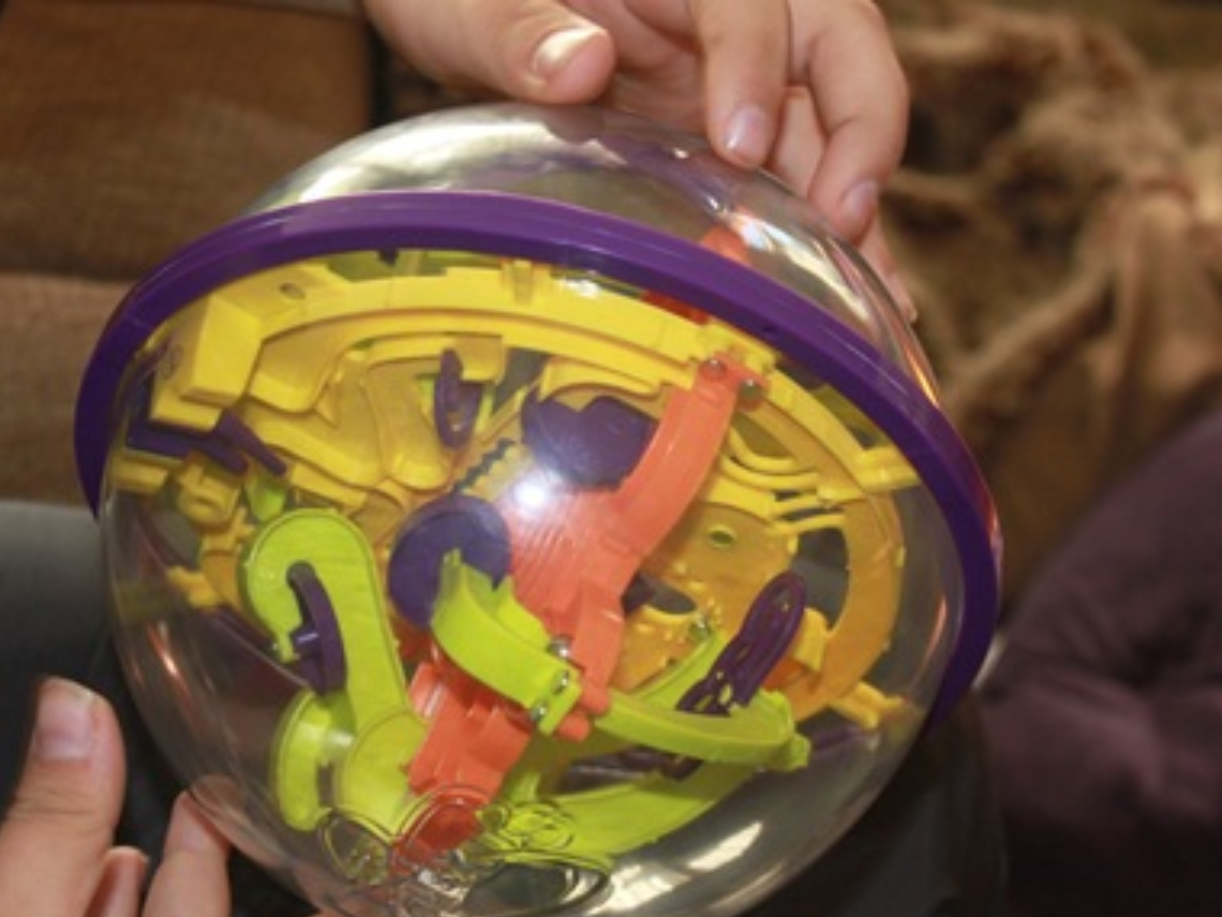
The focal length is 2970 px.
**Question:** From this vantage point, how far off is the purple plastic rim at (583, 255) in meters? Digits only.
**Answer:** 0.58

